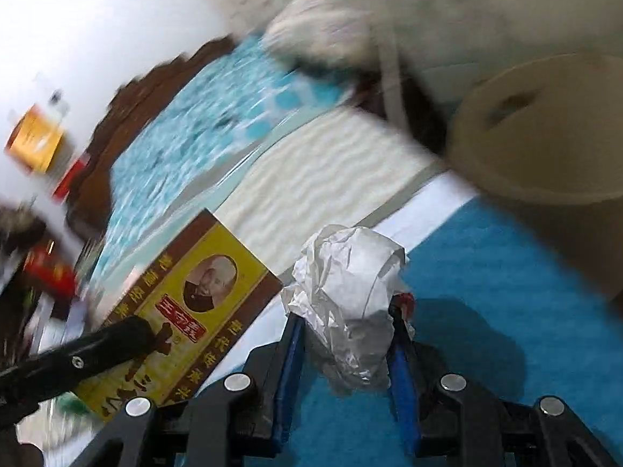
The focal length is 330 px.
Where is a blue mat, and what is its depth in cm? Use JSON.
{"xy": [505, 355], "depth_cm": 12.1}
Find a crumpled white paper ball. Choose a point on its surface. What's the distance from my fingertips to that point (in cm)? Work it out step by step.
Where the fingertips would meet: at (346, 334), depth ≈ 12.9 cm
Crumpled white paper ball: at (349, 295), depth ≈ 9.7 cm
Ahead = object depth - fingertip depth = 9.7 - 12.9 = -3.2 cm
Right of the fingertips ≈ 0.1 cm
Down from the fingertips ≈ -2.1 cm
Total distance = √(ahead² + right² + down²) = √((-3.2)² + 0.1² + (-2.1)²) = 3.8 cm
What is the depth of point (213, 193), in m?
0.535
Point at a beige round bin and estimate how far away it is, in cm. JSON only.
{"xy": [574, 155], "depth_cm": 30.8}
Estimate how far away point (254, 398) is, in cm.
7.4
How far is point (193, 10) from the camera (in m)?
1.770
